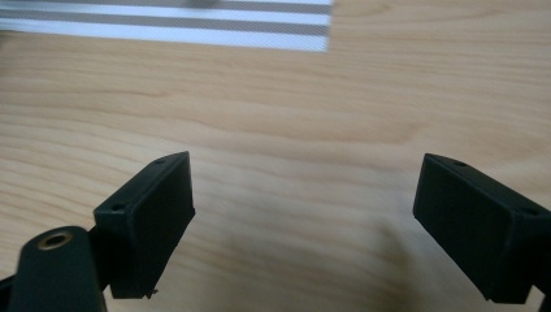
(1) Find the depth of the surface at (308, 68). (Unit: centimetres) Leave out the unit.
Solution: 16.1
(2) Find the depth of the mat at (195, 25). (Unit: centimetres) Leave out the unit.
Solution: 19.1
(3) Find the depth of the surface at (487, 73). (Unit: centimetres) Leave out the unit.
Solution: 14.8
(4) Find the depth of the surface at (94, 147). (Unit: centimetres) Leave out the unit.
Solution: 14.4
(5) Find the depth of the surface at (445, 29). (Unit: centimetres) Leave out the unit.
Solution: 16.8
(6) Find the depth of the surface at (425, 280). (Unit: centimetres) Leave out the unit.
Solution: 10.2
